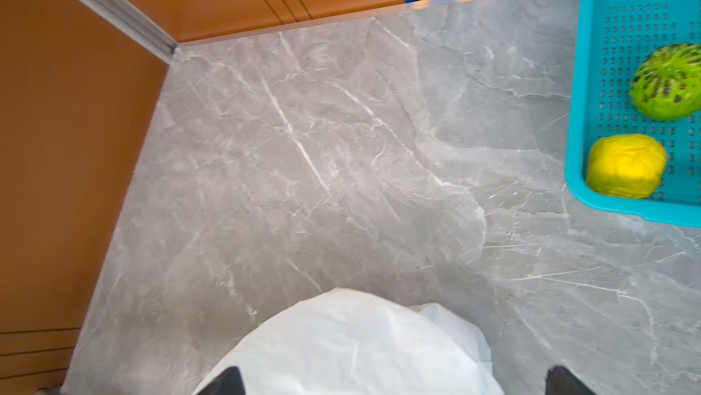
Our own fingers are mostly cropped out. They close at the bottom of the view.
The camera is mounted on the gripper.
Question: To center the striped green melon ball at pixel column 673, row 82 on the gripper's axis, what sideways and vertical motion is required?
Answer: right by 284 mm / up by 56 mm

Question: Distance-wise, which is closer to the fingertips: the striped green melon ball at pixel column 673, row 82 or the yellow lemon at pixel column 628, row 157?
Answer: yellow lemon

